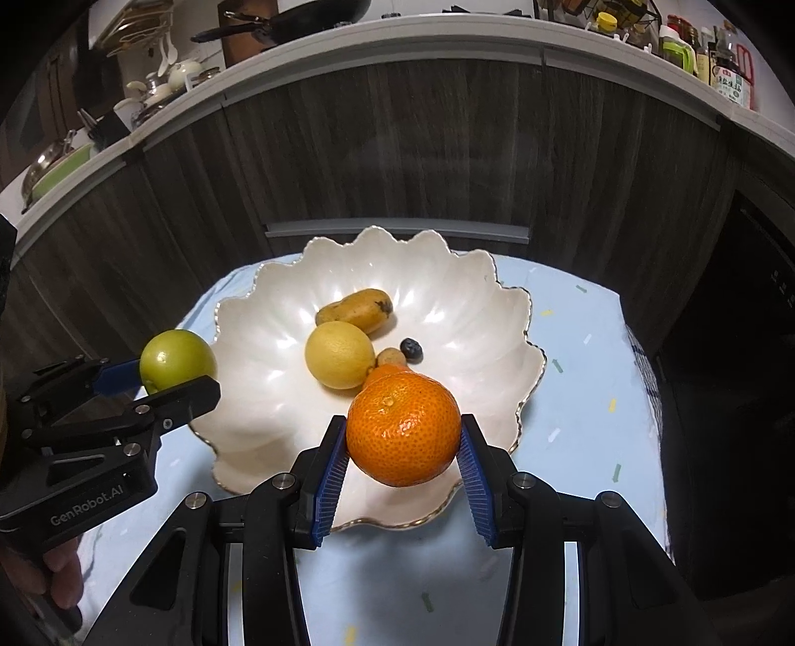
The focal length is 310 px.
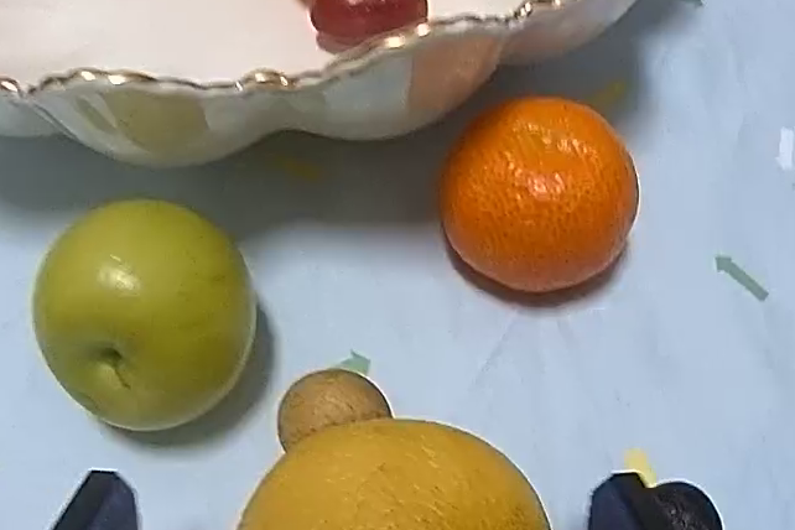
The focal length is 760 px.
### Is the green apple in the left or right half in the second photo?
Left.

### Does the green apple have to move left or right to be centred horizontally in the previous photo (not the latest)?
Right.

